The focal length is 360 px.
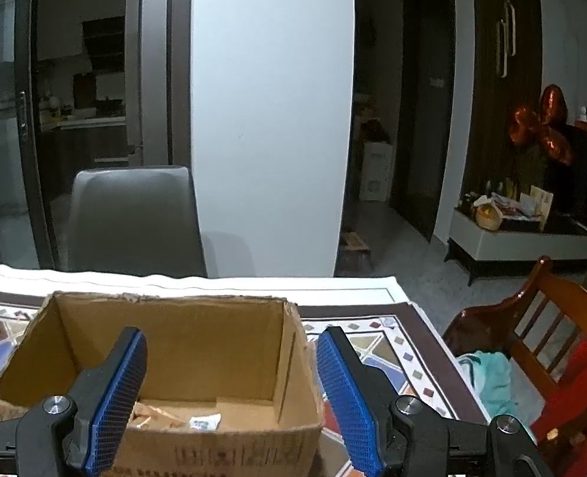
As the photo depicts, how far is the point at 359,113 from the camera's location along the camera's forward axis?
144.78 inches

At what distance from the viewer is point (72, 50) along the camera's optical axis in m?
2.711

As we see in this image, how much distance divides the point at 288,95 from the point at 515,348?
3.536 ft

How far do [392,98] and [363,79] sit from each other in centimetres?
58.5

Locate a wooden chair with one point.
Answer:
[563, 349]

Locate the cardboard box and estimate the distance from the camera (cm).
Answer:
[203,470], 20.9 cm

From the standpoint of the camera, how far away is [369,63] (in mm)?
3650

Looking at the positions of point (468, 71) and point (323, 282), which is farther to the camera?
point (468, 71)

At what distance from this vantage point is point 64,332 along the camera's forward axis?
304 millimetres

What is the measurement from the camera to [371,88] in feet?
12.218

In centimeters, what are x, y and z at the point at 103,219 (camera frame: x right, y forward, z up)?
(-53.8, 93.7, 5.5)

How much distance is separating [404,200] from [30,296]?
3.252 meters

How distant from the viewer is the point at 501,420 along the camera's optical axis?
76 millimetres

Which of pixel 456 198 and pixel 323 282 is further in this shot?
pixel 456 198

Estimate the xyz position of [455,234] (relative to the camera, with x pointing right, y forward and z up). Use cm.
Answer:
(113.8, 237.4, 2.4)

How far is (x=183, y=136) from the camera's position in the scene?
1.255 metres

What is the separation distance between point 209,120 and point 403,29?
259.9 cm

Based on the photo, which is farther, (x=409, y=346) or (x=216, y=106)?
(x=216, y=106)

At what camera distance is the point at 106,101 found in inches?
123.52
